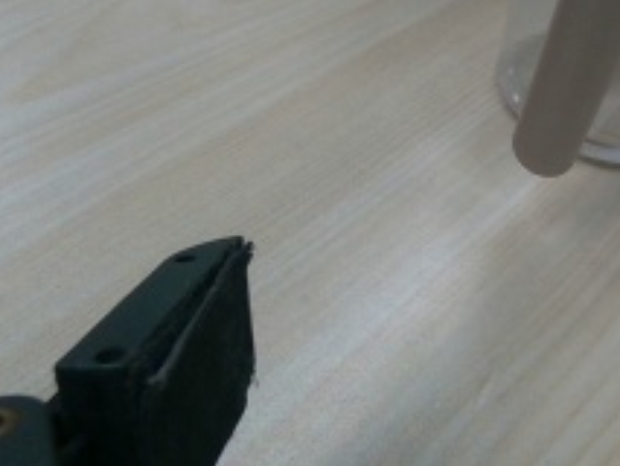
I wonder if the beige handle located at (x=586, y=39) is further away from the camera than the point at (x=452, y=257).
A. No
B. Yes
A
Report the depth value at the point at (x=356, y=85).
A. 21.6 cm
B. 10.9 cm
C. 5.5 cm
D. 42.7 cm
A
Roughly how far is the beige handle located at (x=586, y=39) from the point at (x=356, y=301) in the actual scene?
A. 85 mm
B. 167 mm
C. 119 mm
A
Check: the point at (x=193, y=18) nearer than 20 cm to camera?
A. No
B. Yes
A
